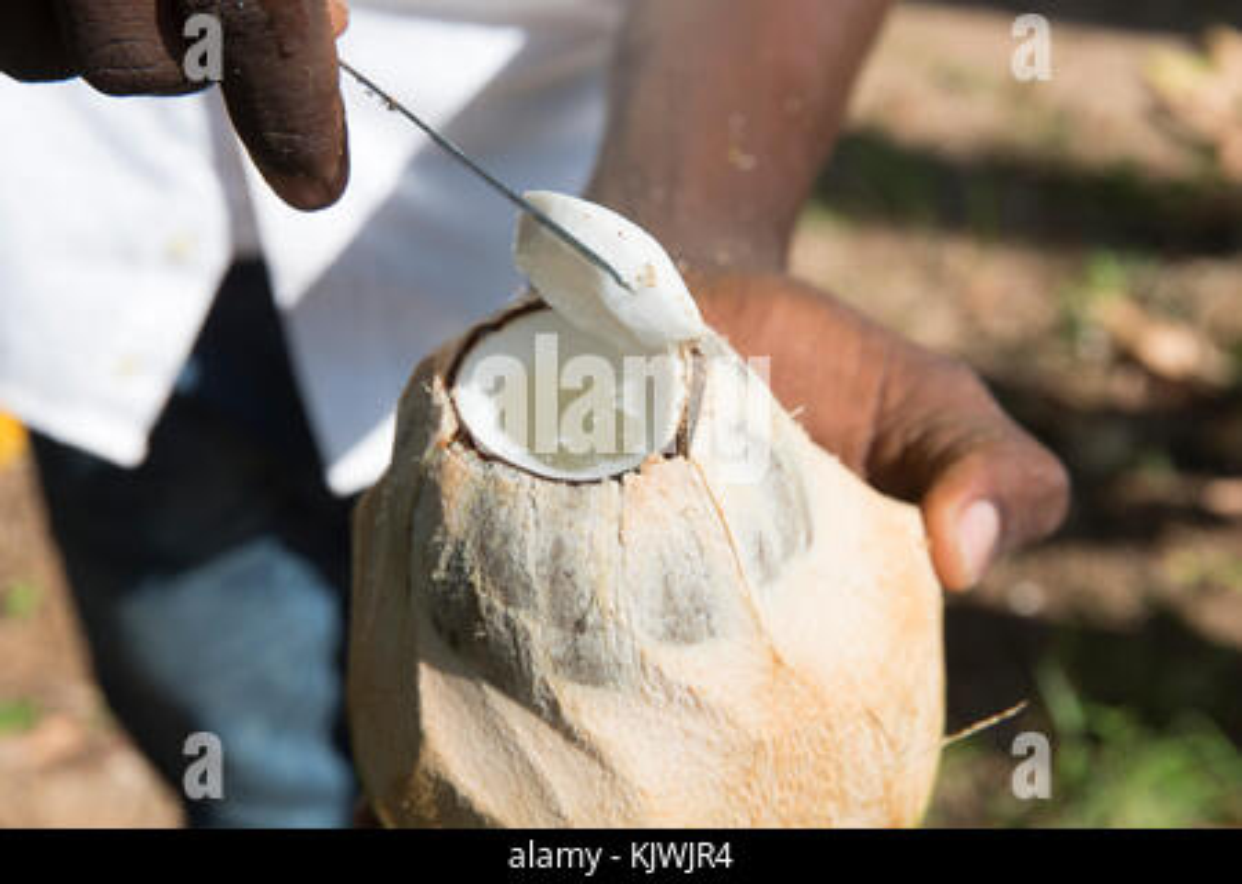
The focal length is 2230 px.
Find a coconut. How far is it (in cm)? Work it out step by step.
Location: (630, 581)
Edges: (415, 377), (906, 824)
Span in pixels = sqrt((906 - 415)^2 + (824 - 377)^2) = 664 px
True span: about 15.8 cm
Distance from the camera = focal length * true span / span in pixels = 2230 * 15.8 / 664 = 53.1 cm
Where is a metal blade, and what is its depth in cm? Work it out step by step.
Location: (489, 178)
Edges: (340, 62), (630, 288)
Span in pixels = sqrt((630 - 340)^2 + (288 - 62)^2) = 368 px
True span: about 7.7 cm
Distance from the camera = focal length * true span / span in pixels = 2230 * 7.7 / 368 = 46.7 cm
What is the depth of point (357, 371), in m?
0.68
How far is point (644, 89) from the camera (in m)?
0.66
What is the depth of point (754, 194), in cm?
66.5
